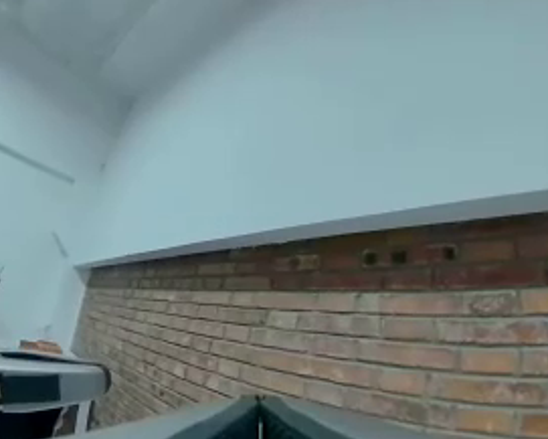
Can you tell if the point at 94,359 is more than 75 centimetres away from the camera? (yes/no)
yes

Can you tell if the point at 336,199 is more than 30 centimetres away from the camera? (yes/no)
yes

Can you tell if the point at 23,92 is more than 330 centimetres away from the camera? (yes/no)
no

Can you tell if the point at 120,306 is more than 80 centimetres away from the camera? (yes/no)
yes

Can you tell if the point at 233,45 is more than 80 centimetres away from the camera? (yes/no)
yes

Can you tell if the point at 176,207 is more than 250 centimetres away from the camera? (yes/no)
no

